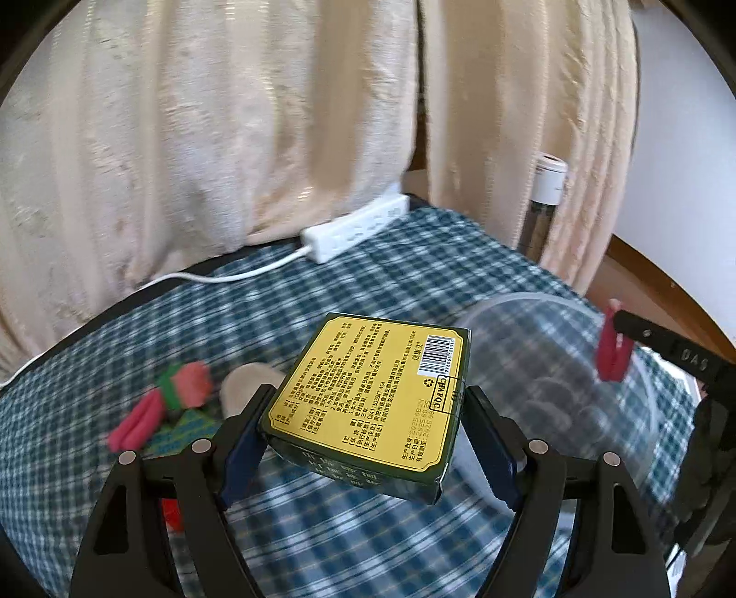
Tell me: the white power strip located at x=354, y=227 or the curtain located at x=207, y=129, which is nearer the camera?
curtain
Tell me: the flat box located at x=368, y=400 or the clip located at x=610, y=349, which is nearer the camera?
flat box
Tell me: the checked tablecloth located at x=322, y=294 or the spot at x=159, y=441, which is nearer the camera?
spot at x=159, y=441
Tell me: the spot at x=427, y=428 or the spot at x=322, y=497, which is nearer the camera?
spot at x=427, y=428
Tell me: the spot at x=450, y=370 or the spot at x=232, y=403, which is nearer the camera?
spot at x=450, y=370
Tell me: the spot at x=421, y=536 or the spot at x=500, y=159, which is nearer the camera?
spot at x=421, y=536
